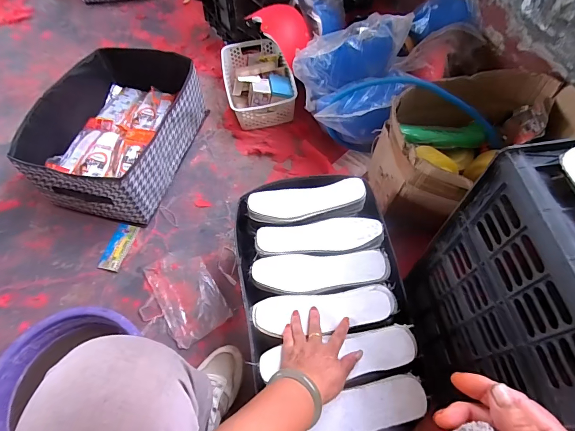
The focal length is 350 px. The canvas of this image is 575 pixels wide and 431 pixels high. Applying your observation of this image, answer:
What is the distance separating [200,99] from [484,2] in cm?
79.8

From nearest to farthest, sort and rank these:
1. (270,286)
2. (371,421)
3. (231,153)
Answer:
(371,421)
(270,286)
(231,153)

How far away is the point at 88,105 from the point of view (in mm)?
992

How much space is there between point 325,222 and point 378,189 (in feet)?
0.76

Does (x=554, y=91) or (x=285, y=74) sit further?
(x=285, y=74)

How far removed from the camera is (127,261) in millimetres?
847

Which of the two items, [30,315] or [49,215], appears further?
[49,215]

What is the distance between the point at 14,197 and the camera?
929 millimetres

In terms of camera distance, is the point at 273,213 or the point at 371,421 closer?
the point at 371,421

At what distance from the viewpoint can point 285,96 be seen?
1012 millimetres

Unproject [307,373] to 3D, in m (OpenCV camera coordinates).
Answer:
(0.026, 0.207, 0.464)

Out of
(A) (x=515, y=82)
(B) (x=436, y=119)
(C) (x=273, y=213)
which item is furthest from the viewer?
(B) (x=436, y=119)

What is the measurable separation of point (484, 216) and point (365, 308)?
0.24m

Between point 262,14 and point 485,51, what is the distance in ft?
2.06

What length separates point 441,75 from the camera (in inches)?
33.84

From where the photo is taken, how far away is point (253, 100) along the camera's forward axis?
1017mm

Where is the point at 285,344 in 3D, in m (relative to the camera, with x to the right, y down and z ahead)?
(-0.003, 0.199, 0.546)

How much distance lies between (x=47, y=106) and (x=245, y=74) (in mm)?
525

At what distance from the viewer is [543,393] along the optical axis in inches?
15.49

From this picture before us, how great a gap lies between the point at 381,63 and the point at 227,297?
25.50 inches

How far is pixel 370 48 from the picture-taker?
2.629ft

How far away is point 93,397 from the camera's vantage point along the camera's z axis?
10.74 inches

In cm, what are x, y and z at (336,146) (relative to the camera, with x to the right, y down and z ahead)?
(13.6, -19.3, 98.6)
